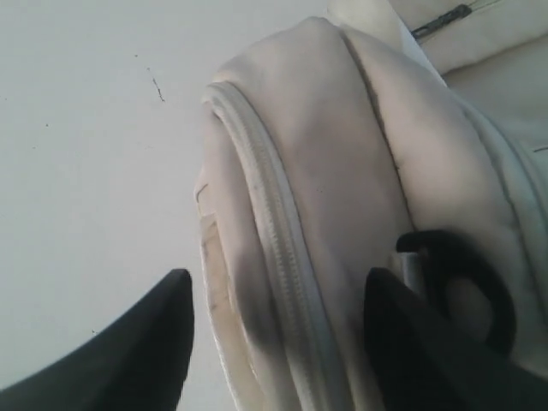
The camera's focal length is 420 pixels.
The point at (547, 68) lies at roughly 25.6 centimeters from the camera.
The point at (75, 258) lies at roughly 33.1 centimeters from the camera.
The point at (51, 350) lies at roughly 30.6 centimeters from the camera.
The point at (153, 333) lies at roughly 8.6 centimeters from the camera.
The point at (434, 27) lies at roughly 28.6 centimeters from the camera.
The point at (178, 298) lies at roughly 10.3 centimeters from the camera.
